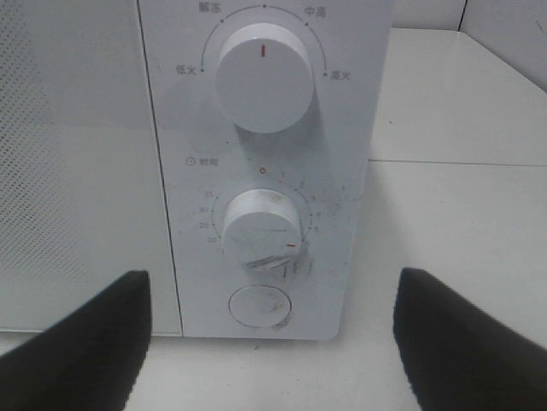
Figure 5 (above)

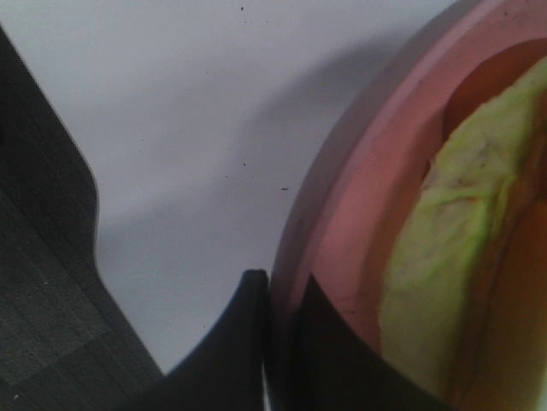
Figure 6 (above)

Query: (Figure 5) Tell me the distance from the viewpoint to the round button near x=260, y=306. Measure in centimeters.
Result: 24.5 cm
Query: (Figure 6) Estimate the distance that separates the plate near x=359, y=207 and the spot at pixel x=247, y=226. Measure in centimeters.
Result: 14.2 cm
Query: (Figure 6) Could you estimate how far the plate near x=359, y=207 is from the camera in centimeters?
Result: 11.8 cm
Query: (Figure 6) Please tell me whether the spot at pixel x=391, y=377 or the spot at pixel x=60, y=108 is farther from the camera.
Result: the spot at pixel x=60, y=108
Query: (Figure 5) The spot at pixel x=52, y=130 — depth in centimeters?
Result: 18.6 cm
